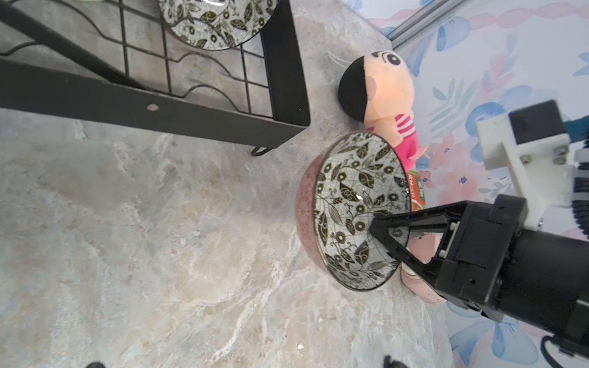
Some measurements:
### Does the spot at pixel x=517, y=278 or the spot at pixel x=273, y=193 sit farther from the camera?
the spot at pixel x=273, y=193

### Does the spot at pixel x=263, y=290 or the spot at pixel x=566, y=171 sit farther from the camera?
the spot at pixel x=263, y=290

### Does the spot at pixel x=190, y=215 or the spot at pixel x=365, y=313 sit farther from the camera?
the spot at pixel x=365, y=313

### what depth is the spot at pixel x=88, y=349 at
17.6 cm

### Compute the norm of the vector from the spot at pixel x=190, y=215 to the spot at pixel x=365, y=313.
27.9 cm

